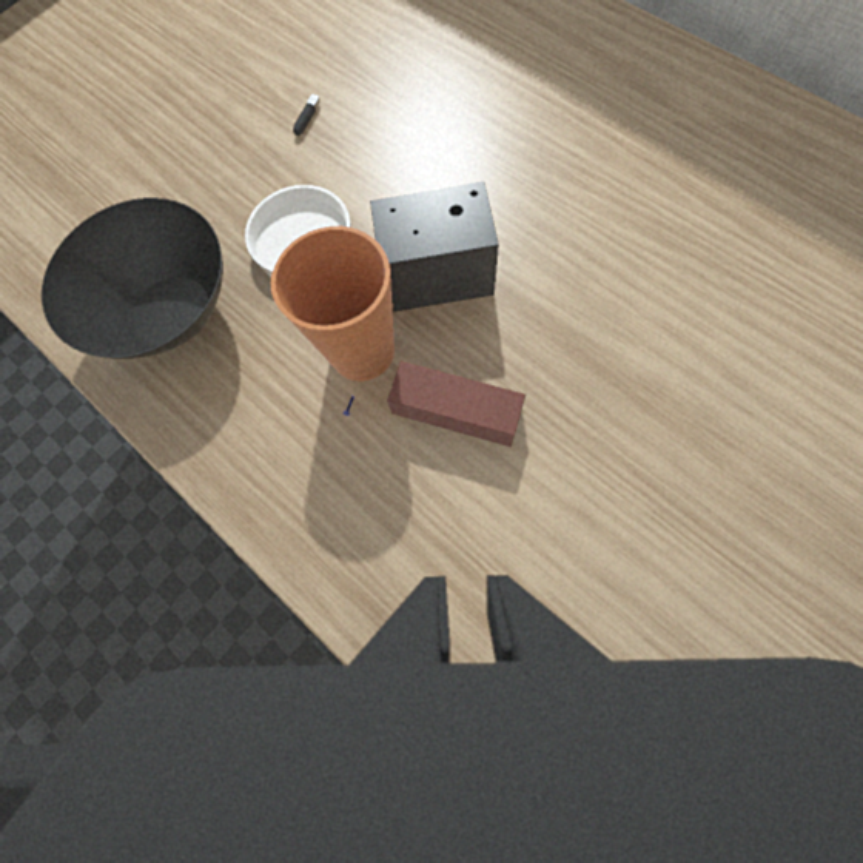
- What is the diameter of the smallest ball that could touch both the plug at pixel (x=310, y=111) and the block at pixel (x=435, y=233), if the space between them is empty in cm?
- 17 cm
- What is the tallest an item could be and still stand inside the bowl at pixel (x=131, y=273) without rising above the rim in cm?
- 6 cm
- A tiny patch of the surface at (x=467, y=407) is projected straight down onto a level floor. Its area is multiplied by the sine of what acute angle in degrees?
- 90°
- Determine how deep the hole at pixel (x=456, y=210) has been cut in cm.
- 1 cm
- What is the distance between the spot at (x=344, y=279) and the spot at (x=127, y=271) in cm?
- 22 cm
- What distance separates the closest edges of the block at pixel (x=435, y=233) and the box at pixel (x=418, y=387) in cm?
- 6 cm
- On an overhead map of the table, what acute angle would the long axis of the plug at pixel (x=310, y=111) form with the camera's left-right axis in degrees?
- 68°
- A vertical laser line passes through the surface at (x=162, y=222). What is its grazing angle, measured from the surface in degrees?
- 30°
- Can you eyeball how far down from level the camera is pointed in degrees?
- 72°
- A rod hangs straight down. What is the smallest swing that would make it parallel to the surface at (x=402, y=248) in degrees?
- 90°
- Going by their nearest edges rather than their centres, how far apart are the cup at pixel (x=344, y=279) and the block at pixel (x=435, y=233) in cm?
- 1 cm
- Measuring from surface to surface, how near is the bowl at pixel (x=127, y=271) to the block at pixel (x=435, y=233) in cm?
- 12 cm
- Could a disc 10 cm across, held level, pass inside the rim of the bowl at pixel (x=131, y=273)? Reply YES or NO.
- YES
